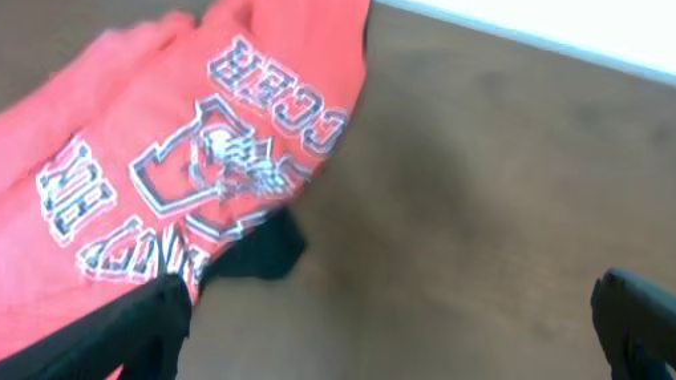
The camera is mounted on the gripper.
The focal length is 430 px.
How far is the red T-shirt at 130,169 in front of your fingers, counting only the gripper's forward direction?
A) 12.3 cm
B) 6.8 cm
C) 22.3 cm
C

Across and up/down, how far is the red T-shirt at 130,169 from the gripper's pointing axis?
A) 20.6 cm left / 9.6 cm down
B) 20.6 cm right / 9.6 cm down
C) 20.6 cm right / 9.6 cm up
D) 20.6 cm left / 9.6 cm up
A

